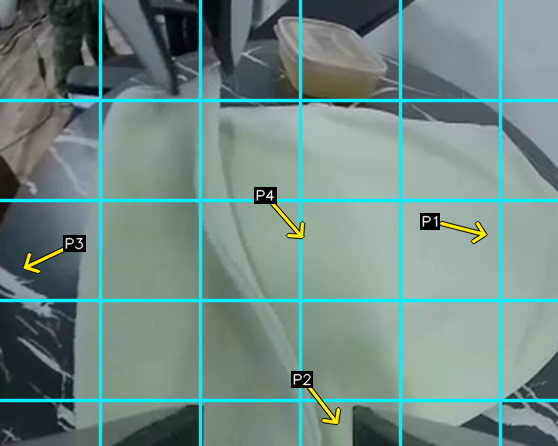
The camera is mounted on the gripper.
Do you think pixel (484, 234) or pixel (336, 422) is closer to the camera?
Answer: pixel (336, 422)
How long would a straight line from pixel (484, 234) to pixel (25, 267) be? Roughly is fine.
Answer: around 39 centimetres
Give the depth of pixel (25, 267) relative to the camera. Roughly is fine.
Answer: around 15 centimetres
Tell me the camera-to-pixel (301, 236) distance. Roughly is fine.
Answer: around 20 centimetres
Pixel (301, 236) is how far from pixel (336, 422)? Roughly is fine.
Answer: around 12 centimetres
